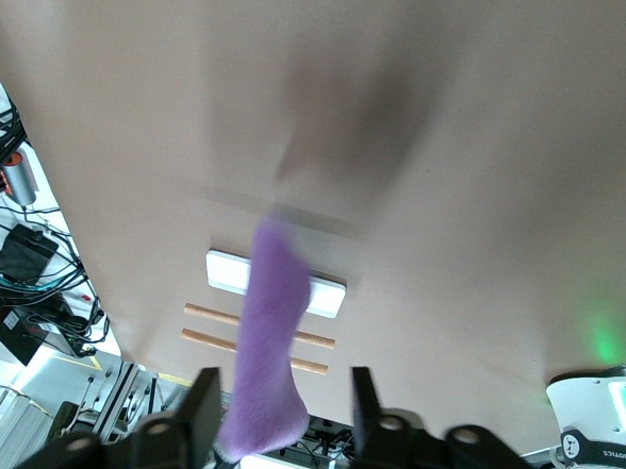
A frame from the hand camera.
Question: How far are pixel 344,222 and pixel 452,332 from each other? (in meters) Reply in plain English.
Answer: The estimated distance from pixel 452,332 to pixel 344,222 is 0.286 m.

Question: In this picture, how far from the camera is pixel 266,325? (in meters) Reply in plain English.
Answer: The depth of pixel 266,325 is 0.324 m.

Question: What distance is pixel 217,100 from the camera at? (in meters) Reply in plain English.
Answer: From the lens, pixel 217,100 is about 0.444 m away.

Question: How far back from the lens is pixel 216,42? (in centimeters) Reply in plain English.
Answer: Measured from the camera, pixel 216,42 is 39.4 cm away.

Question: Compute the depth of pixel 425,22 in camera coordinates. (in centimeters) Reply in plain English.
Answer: Seen from the camera, pixel 425,22 lies at a depth of 33.8 cm.

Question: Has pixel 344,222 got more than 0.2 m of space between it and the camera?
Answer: yes

